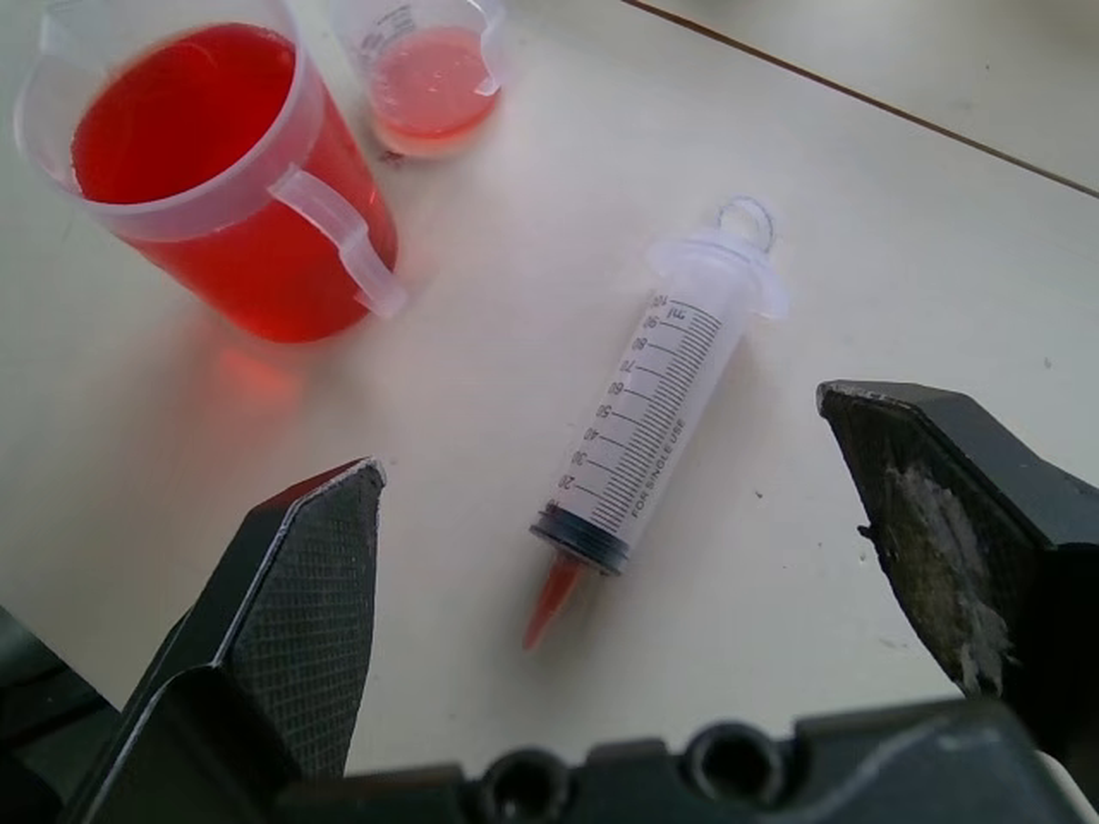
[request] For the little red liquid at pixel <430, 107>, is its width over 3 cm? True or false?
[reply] true
